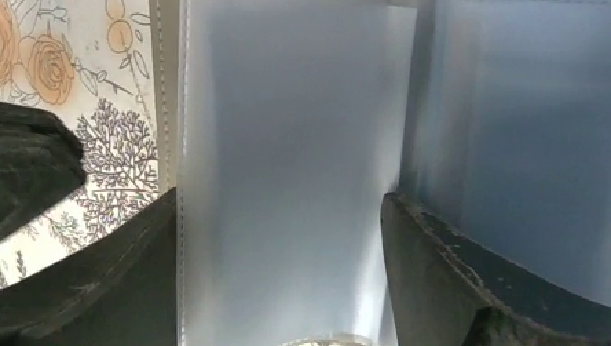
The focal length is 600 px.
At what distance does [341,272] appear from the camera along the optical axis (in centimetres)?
15.8

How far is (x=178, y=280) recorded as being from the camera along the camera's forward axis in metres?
0.13

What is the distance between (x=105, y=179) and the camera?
21.6 centimetres

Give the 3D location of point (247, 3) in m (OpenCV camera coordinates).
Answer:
(-0.012, -0.034, 0.117)

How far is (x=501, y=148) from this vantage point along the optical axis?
0.13 meters

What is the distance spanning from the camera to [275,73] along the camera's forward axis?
126 millimetres

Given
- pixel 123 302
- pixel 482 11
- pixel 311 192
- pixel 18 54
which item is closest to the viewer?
pixel 123 302

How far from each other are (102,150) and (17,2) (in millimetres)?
70

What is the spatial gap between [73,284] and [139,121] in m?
0.12

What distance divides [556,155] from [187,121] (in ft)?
0.24

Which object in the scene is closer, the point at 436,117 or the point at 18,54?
the point at 436,117

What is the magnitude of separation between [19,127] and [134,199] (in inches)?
4.23

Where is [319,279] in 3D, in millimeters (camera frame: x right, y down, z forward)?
(4, 27, 155)

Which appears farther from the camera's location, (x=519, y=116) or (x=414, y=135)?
(x=414, y=135)

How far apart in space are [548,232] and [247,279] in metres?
0.07

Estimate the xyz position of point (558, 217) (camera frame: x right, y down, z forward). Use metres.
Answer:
(0.051, 0.009, 0.123)

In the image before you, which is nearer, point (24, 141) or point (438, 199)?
point (24, 141)

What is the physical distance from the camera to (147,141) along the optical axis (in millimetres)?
200

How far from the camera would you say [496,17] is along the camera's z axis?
0.12 m

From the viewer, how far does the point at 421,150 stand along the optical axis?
14.3 centimetres

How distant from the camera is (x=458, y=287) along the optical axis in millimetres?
87

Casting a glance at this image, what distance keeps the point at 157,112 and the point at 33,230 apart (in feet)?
0.32

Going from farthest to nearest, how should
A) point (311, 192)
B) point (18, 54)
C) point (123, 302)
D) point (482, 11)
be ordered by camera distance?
point (18, 54) → point (311, 192) → point (482, 11) → point (123, 302)
